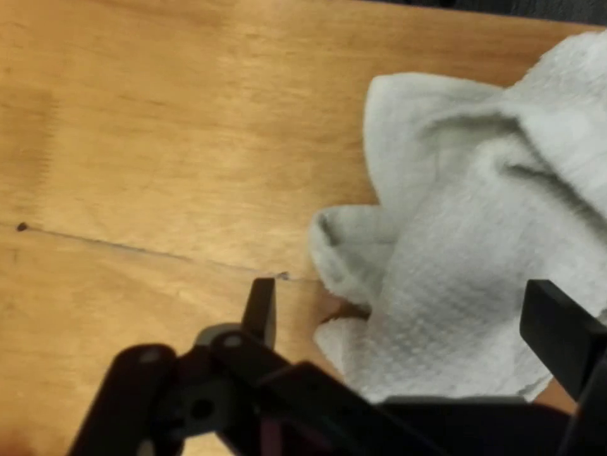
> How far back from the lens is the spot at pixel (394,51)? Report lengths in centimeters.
22.8 cm.
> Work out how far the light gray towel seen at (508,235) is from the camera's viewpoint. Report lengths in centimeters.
18.0 cm.
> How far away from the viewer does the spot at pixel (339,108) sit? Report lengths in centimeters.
23.1 cm.
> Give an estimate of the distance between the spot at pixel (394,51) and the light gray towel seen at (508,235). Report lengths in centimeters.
10.7 cm.
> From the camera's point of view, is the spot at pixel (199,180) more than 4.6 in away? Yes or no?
Yes.
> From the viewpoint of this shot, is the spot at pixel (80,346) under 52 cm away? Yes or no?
Yes.
